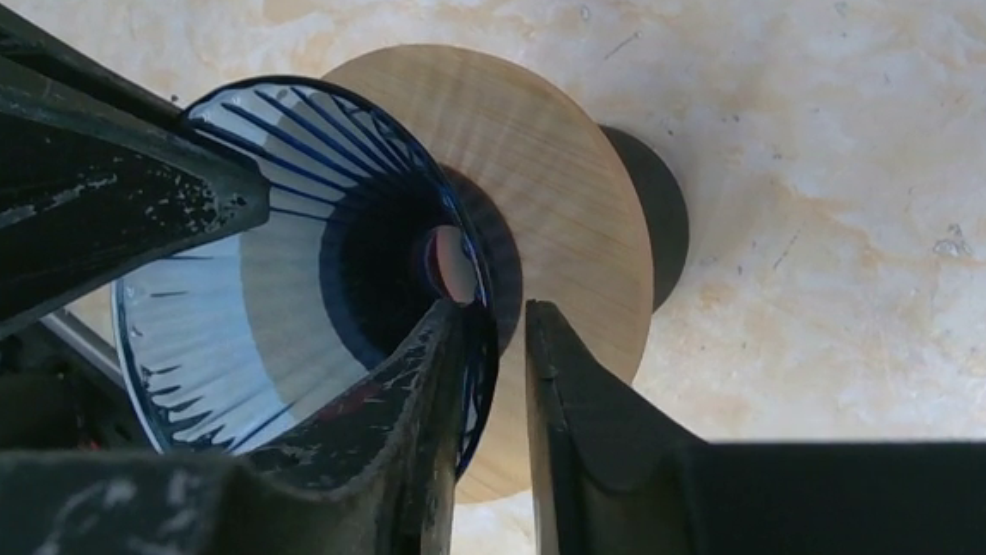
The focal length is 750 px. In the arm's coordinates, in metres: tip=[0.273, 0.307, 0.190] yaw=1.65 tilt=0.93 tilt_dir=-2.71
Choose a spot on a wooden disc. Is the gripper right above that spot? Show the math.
Wooden disc: pixel (499, 126)
Spot straight below the gripper: (675, 255)
Error right in the image ≈ -0.014 m
Error up in the image ≈ 0.040 m
Image right, in the arm's axes = (cos(yaw), sin(yaw)) = (cos(1.65), sin(1.65)) = (-0.079, 0.997)
Image up, in the arm's axes = (-sin(yaw), cos(yaw)) = (-0.997, -0.079)
Move = error right × image right + error up × image up = -0.014 × (-0.079, 0.997) + 0.040 × (-0.997, -0.079) = (-0.039, -0.017) m
New position = tip + move = (0.273, 0.307) + (-0.039, -0.017) = (0.234, 0.290) m
Distance to move = √((-0.039)² + (-0.017)²) = 0.043 m
Lined up (within 0.02 m)? 0.043 ≥ 0.02, so no
